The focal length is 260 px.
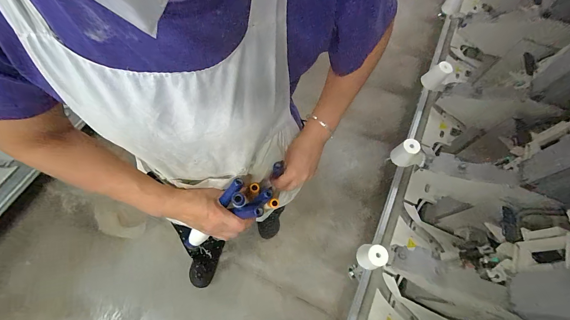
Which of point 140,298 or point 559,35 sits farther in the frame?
point 140,298

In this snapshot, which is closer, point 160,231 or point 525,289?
point 525,289

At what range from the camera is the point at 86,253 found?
1325mm

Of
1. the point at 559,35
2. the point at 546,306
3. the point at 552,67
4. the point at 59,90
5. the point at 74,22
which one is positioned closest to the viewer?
the point at 74,22

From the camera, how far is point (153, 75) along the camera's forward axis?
248 millimetres

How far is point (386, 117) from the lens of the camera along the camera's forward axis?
5.336ft

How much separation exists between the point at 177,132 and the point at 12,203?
157.5cm

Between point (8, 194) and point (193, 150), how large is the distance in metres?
1.53

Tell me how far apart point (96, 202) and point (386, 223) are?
144.1cm

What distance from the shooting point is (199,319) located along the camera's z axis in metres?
1.18

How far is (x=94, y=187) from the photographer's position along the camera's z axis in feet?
1.23

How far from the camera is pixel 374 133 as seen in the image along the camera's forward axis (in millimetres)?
1583

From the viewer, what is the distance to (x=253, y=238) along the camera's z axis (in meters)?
1.29

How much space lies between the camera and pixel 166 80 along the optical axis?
25.3 cm

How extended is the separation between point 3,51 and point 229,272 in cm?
119.9

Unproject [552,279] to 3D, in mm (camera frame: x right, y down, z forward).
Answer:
(581, 261, 568)

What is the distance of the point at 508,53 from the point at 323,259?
1.23 m

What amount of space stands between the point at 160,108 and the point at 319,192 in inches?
47.81

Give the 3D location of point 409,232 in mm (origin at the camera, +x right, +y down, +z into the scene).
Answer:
(521, 304, 1092)

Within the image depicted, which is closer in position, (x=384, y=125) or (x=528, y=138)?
(x=528, y=138)

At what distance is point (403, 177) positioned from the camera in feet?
3.94

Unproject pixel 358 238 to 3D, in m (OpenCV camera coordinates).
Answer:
(0.372, 0.396, 1.319)

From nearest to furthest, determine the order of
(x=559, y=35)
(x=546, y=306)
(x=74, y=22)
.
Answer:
(x=74, y=22) → (x=546, y=306) → (x=559, y=35)
